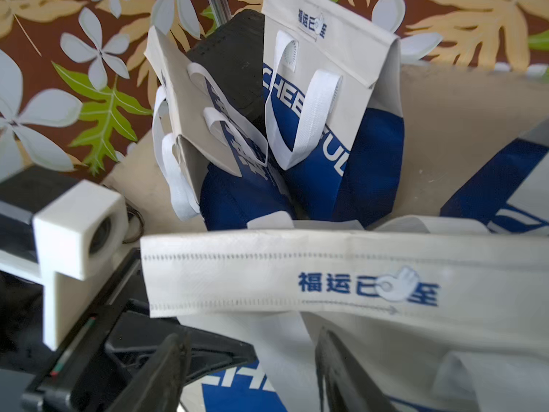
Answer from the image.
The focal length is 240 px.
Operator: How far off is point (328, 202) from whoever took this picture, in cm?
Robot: About 30.2 cm
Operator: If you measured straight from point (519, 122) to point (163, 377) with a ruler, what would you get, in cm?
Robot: About 57.5 cm
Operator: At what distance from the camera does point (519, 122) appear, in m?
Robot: About 0.429 m
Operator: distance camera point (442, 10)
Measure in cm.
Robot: About 48.7 cm
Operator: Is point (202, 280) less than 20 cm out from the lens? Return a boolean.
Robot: True
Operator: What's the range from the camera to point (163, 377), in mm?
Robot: About 70 mm
